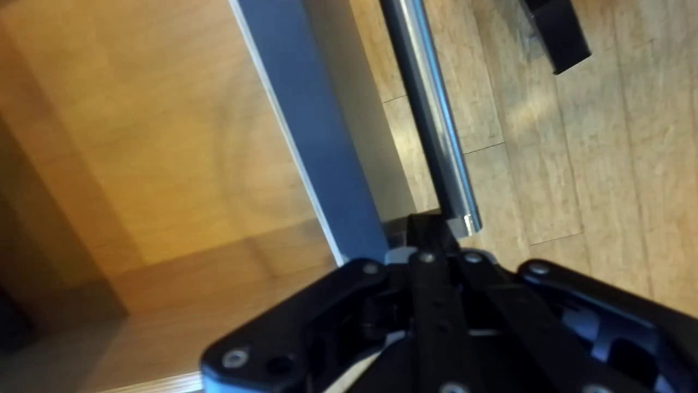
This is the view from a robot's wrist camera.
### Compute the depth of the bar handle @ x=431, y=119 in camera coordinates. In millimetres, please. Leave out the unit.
155

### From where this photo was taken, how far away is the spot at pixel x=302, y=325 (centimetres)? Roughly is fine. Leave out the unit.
10

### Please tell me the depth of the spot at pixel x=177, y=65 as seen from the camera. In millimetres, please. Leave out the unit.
245

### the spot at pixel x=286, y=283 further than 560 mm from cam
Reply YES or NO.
NO.

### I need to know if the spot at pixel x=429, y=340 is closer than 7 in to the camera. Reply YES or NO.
YES.

